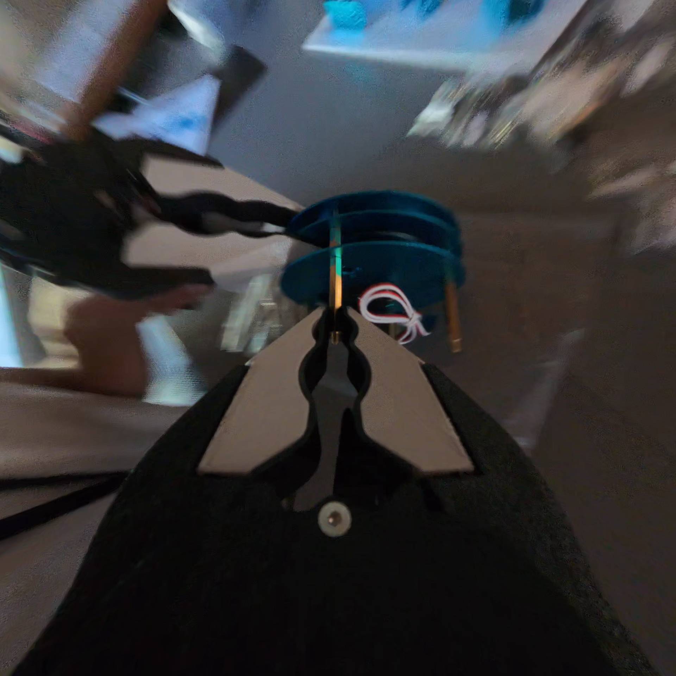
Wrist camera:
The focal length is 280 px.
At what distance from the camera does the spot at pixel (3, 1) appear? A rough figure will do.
About 1.77 m.
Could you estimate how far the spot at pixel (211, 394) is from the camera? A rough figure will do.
About 0.08 m.
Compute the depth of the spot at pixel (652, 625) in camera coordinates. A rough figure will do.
About 0.14 m.
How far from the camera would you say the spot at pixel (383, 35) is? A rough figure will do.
About 0.34 m.
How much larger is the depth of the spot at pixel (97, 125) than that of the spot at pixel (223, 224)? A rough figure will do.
About 0.65 m.
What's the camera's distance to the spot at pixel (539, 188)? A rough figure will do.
About 0.22 m.
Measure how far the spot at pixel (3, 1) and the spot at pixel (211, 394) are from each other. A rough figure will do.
About 3.39 m.
